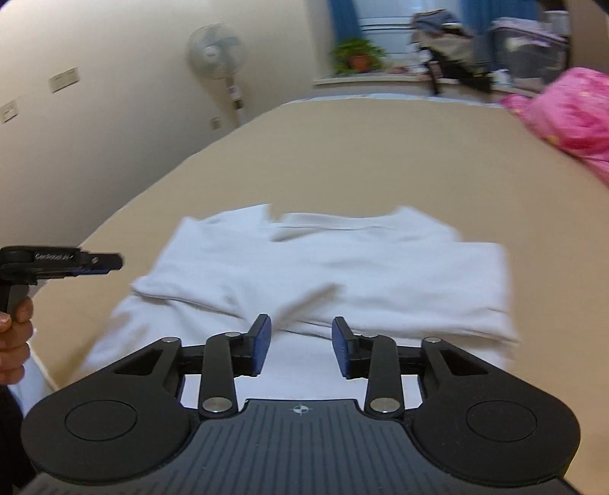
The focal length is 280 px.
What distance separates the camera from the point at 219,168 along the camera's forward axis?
0.752 meters

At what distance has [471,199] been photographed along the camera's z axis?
440mm

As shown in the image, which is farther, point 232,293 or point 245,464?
point 232,293

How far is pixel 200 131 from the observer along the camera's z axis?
1.927 meters

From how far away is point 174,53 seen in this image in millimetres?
1487

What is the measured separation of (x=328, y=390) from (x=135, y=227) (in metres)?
0.558

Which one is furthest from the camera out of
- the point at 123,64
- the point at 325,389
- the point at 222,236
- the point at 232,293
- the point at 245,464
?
the point at 123,64

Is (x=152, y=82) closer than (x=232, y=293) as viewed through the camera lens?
No

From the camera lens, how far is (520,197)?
0.422 metres

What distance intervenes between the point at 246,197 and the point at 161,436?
553 millimetres

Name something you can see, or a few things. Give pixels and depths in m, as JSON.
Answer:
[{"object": "potted plant", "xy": [358, 55], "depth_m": 1.800}, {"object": "standing fan", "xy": [217, 53], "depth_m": 1.516}]

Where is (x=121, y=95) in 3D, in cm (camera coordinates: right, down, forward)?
(-110.8, -98.9, 128.4)

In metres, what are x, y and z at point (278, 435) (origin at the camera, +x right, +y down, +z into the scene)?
(-0.005, 0.036, 0.049)

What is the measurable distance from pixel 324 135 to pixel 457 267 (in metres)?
0.651

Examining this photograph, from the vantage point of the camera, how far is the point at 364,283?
12.03 inches

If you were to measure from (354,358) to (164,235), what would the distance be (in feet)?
1.687

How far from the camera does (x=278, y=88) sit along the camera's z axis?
1875mm

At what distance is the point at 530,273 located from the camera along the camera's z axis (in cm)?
29.0
